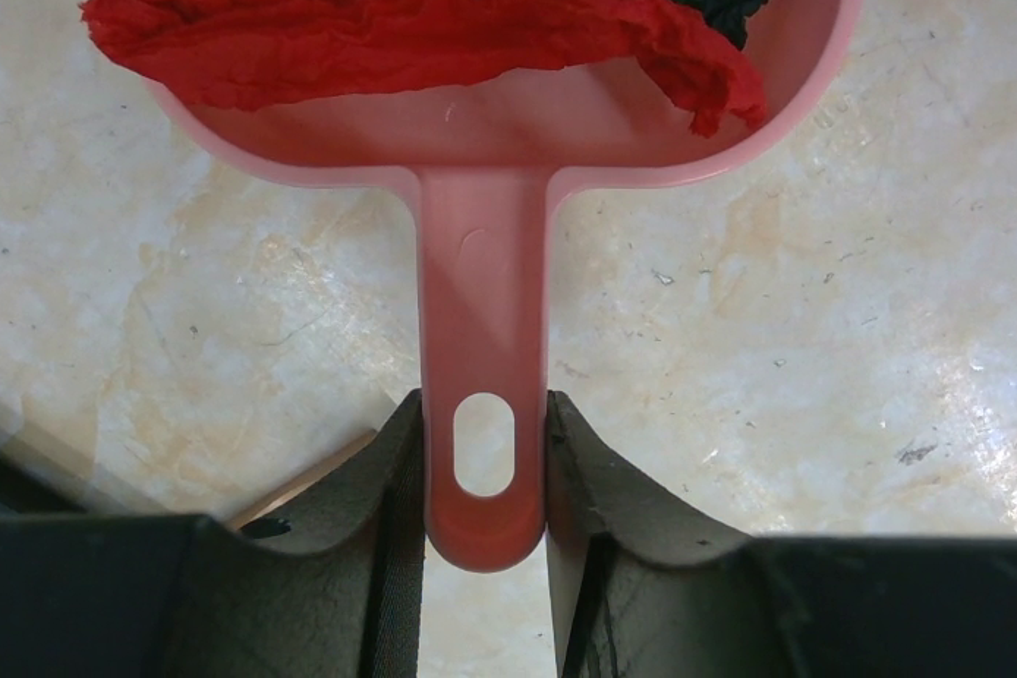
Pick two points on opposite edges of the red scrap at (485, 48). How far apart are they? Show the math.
True span: about 11.2 cm
Edges: (88, 26), (751, 64)
Span in pixels = sqrt((751 - 88)^2 + (64 - 26)^2) = 664 px
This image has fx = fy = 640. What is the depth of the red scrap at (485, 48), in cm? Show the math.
Depth = focal length * true span / span in pixels = 640 * 11.2 / 664 = 10.8 cm
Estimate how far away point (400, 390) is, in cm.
19.8
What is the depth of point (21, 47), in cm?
16.0
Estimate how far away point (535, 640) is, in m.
0.241
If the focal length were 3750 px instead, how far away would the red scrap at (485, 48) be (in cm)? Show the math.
Depth = focal length * true span / span in pixels = 3750 * 11.2 / 664 = 63.3 cm
